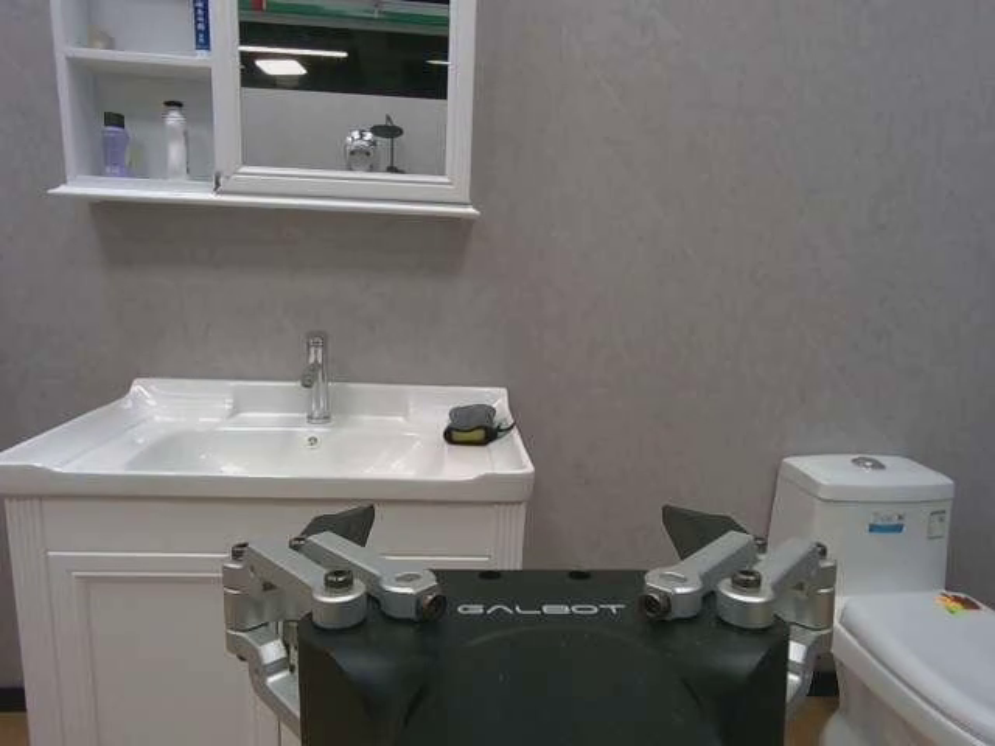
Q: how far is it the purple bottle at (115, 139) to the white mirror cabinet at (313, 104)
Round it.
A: 38cm
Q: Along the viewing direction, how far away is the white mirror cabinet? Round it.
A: 116cm
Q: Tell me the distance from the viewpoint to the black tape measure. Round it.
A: 117cm
